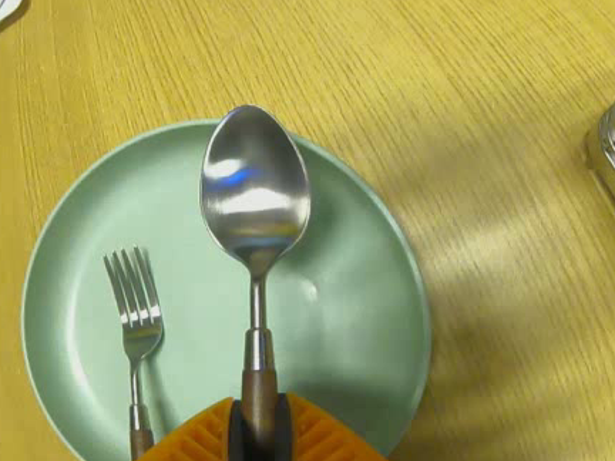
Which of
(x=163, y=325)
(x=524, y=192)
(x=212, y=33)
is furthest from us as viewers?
(x=212, y=33)

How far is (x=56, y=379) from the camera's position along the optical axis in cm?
20.2

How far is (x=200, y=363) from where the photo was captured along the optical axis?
0.200 meters

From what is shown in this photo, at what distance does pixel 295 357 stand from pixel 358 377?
2.9cm

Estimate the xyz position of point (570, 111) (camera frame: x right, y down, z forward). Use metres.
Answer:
(0.125, -0.062, 0.188)

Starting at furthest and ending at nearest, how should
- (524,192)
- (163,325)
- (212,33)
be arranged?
(212,33)
(163,325)
(524,192)

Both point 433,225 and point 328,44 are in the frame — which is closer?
point 433,225

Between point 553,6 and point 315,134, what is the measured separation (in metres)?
0.158

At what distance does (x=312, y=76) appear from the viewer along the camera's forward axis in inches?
8.85

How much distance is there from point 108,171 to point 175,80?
0.077 meters

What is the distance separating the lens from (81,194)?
8.36 inches

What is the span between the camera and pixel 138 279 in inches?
8.42

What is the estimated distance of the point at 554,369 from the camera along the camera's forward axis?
0.552ft

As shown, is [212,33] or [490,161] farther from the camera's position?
[212,33]

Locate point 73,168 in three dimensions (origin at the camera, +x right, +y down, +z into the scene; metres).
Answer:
(-0.139, -0.042, 0.251)

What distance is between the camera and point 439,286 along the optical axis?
18.9cm

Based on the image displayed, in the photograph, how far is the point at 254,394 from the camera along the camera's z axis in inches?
5.10

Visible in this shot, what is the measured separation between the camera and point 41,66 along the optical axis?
286 millimetres

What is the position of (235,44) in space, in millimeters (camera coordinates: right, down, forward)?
(-39, -121, 243)

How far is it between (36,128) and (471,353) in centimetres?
29.9

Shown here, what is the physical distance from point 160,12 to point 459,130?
0.690 feet

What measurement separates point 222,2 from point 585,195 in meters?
0.238

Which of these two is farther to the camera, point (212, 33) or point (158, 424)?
point (212, 33)
